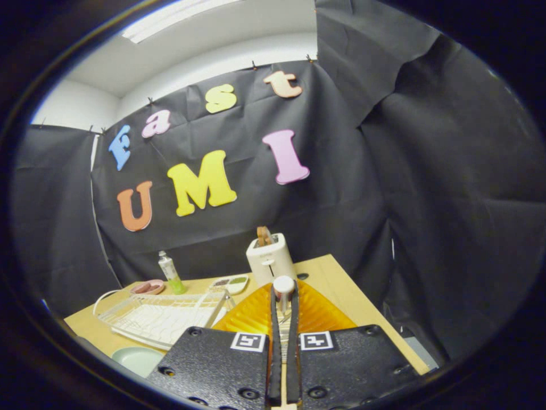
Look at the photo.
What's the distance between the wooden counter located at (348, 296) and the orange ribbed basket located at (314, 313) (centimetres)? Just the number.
34.2
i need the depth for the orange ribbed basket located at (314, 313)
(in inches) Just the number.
3.5
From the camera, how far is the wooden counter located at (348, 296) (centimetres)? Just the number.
34.6
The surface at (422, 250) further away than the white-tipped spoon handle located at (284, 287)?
yes
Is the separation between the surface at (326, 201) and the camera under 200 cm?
yes
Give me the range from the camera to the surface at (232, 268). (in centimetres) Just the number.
84.3
